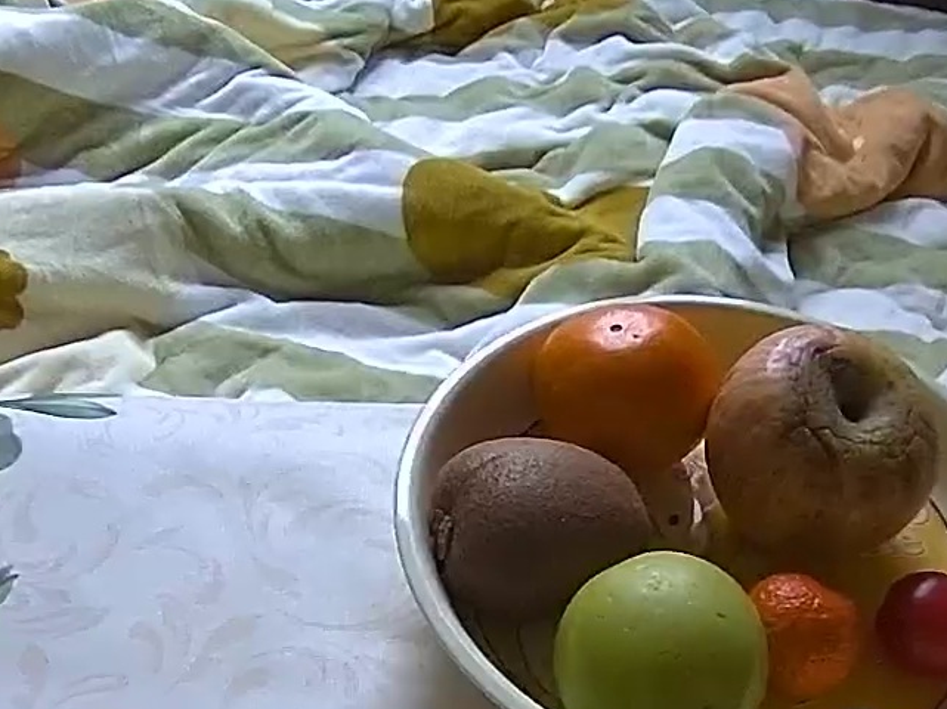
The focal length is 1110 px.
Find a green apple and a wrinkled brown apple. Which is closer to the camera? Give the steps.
Green apple: pixel (659, 649), depth: about 25.5 cm
Wrinkled brown apple: pixel (823, 455), depth: about 29.1 cm
Compare the depths: 25.5 < 29.1
Answer: green apple
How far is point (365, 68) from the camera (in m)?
1.003
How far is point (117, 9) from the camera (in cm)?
85.0
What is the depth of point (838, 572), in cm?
32.5
